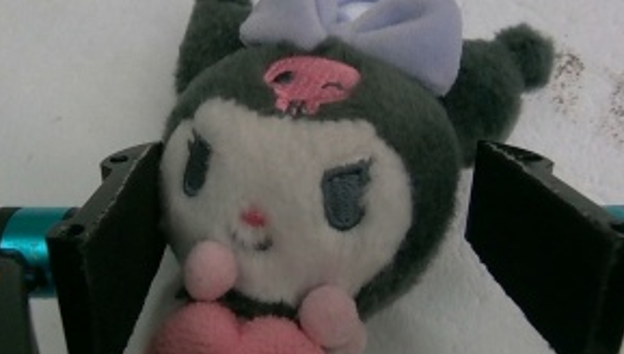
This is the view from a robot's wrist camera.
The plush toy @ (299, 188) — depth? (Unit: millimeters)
78 millimeters

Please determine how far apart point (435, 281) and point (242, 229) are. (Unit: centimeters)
6.6 centimeters

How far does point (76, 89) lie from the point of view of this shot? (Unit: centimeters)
14.2 centimeters

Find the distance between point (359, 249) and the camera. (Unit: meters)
0.078 meters

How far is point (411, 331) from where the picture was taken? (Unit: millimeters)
122 millimeters

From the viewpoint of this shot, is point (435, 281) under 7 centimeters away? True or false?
False

